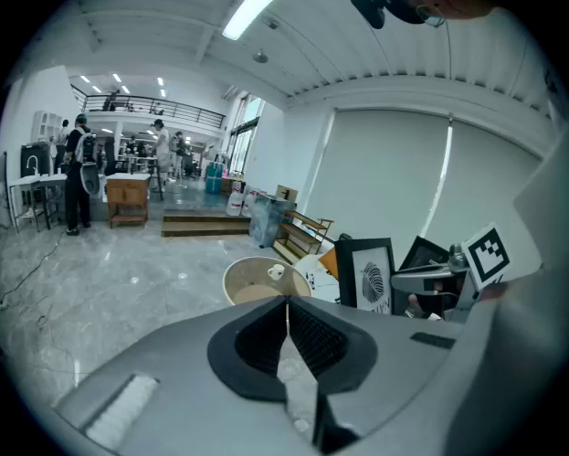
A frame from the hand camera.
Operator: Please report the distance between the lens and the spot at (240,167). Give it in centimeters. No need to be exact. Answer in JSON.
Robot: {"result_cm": 473}
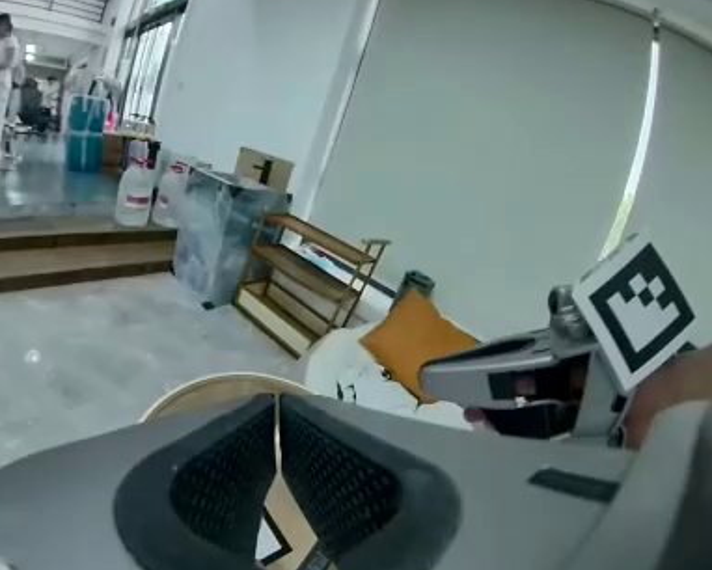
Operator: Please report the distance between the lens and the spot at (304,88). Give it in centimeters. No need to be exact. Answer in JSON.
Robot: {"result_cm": 163}
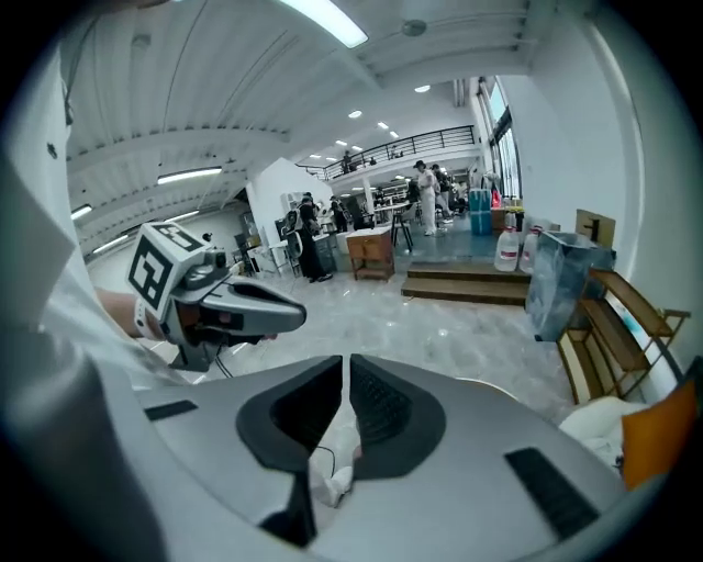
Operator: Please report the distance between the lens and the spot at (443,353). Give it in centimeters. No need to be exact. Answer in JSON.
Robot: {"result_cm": 113}
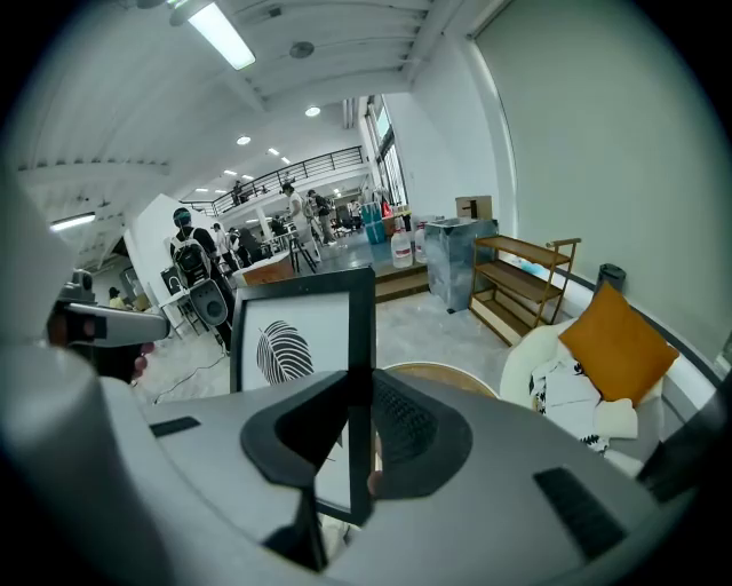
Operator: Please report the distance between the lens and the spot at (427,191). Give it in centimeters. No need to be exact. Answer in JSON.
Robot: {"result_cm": 238}
